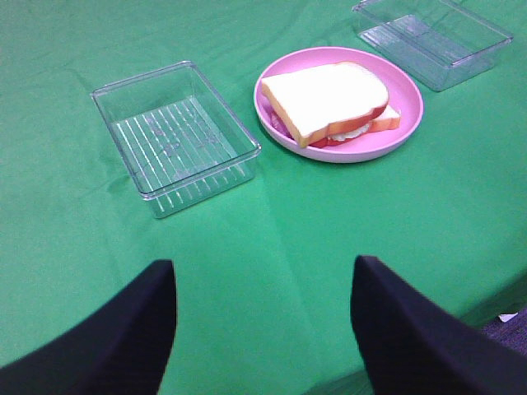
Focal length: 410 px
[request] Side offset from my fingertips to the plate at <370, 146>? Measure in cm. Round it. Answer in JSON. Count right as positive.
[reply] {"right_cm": 14}
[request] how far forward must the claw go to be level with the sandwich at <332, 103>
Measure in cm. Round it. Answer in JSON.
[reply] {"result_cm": 38}
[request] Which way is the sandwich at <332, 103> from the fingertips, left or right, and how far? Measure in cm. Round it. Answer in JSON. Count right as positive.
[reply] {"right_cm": 9}
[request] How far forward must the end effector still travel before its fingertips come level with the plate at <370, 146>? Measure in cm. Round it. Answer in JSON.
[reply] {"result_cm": 37}
